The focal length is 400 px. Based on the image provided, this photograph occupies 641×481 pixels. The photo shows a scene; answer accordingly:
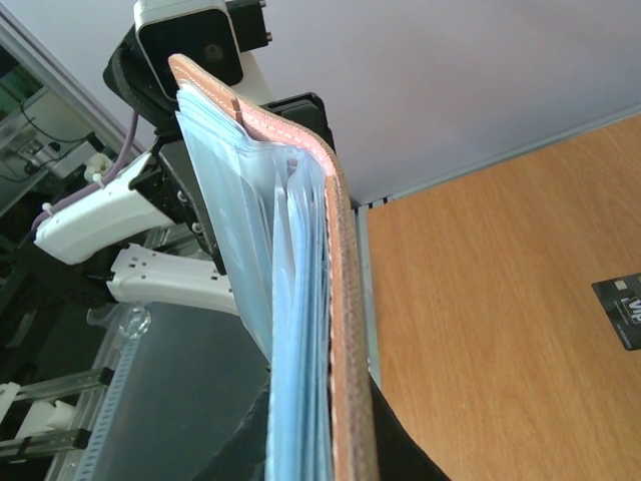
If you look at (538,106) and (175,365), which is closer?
(538,106)

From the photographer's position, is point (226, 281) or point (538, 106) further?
point (538, 106)

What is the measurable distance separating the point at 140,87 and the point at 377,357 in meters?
0.424

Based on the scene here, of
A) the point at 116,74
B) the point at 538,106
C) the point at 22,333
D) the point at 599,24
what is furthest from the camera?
the point at 22,333

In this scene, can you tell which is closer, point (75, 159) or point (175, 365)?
point (175, 365)

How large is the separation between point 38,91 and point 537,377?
3.051 feet

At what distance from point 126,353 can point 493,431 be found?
0.690 m

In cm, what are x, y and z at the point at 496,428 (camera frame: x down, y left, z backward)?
(20.1, -18.8, -41.1)

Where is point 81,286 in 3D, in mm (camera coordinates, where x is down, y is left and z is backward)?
(57, 277, -458)

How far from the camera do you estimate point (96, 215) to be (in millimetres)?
383

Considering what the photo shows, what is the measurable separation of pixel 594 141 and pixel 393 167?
0.312m

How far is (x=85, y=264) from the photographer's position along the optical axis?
1.498ft

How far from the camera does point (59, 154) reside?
781 millimetres

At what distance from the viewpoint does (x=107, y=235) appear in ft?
1.326

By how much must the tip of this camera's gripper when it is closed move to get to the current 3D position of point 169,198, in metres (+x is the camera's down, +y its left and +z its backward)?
(-0.068, 0.130, -0.248)

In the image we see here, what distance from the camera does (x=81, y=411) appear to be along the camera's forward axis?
29.37 inches

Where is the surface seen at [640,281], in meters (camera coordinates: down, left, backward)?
(0.048, -0.359, -0.433)

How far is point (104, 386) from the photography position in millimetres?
751

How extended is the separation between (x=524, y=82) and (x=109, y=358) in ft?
3.013

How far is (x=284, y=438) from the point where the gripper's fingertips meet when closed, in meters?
0.037

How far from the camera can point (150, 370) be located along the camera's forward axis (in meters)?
0.729

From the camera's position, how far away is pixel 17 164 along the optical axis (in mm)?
753

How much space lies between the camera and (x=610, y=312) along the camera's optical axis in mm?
428

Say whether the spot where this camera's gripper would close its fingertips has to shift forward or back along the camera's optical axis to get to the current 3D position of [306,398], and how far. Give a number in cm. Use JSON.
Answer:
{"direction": "back", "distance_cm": 3.7}

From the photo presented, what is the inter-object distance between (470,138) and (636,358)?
415 millimetres

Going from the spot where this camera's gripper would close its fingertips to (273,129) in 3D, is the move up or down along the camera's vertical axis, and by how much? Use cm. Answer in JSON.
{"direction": "up", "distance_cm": 6.1}

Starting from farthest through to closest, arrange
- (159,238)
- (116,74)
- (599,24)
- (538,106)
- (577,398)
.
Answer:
(159,238), (538,106), (599,24), (577,398), (116,74)
